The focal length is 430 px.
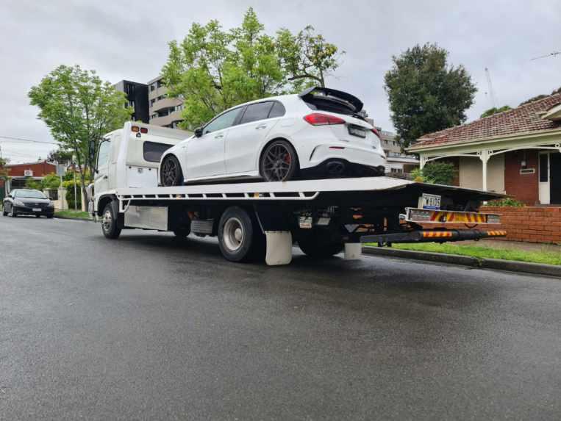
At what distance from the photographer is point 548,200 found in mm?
15641

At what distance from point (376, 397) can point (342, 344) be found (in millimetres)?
902

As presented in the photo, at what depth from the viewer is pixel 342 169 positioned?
234 inches

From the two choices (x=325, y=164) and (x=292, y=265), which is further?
(x=292, y=265)

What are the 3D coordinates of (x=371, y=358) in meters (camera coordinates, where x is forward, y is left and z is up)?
(3.11, -0.66, -1.07)

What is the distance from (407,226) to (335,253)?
2.63 metres

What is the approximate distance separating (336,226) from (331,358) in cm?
327

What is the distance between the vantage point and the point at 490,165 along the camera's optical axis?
687 inches

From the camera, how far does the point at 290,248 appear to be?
7.14m

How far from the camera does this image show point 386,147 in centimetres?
7894

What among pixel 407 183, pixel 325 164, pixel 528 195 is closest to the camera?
pixel 407 183

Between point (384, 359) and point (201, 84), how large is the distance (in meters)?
17.0

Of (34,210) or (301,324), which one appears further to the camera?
(34,210)

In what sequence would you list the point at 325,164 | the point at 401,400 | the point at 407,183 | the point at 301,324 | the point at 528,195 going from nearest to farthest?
the point at 401,400 → the point at 301,324 → the point at 407,183 → the point at 325,164 → the point at 528,195

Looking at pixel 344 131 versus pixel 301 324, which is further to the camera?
pixel 344 131

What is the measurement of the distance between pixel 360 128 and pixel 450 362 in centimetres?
396

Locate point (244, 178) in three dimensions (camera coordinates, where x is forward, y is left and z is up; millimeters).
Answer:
(7027, 590, 518)

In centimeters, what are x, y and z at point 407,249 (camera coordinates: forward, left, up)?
(830, -246, -75)

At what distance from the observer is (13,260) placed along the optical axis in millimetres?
7371

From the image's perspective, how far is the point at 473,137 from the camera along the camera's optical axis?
16750mm

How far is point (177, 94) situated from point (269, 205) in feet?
47.5

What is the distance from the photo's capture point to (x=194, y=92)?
61.6 feet

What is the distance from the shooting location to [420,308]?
449 centimetres
